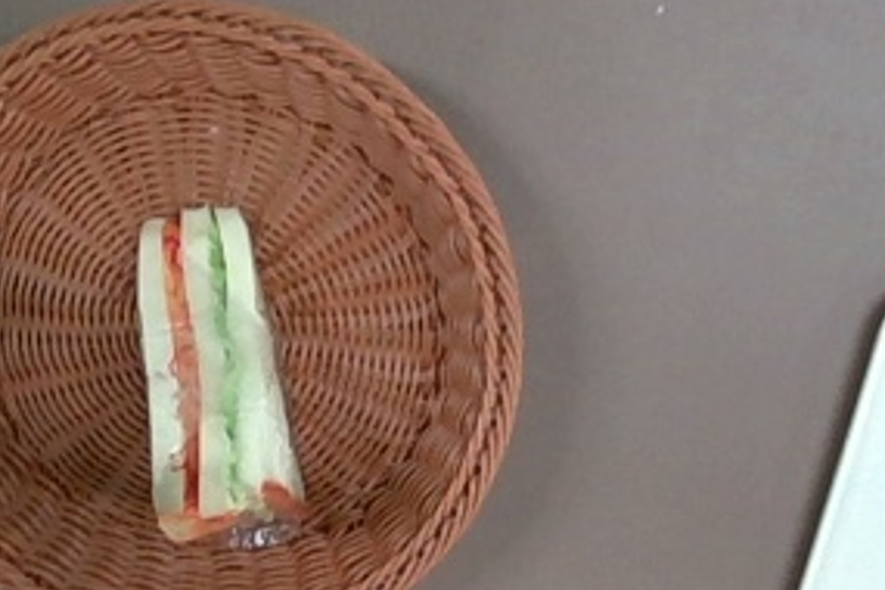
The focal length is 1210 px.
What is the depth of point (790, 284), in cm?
57.1
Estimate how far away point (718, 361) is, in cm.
57.9
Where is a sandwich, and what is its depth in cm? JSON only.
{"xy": [215, 383], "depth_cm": 49.3}
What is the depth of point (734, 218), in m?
0.56
